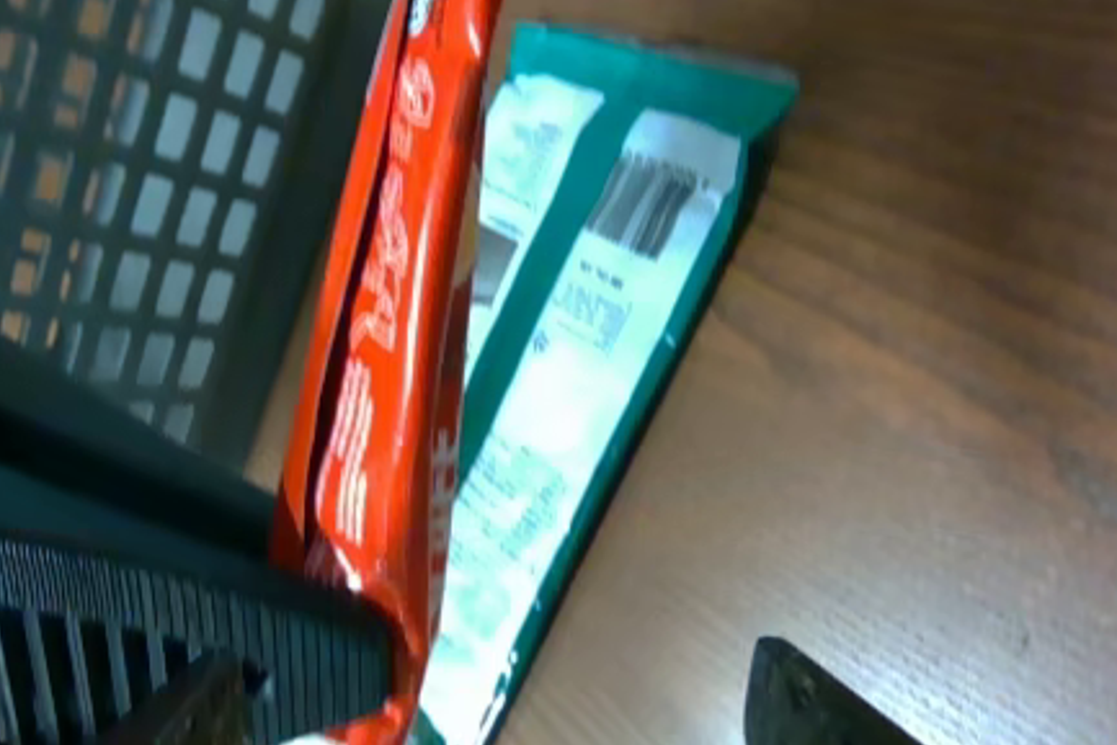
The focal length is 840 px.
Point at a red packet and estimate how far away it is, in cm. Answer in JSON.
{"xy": [367, 491], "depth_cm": 10.0}
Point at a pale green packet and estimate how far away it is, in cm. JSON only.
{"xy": [630, 130], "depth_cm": 29.1}
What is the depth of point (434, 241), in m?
0.085
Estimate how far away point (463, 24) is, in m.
0.078
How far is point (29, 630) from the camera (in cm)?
10.0
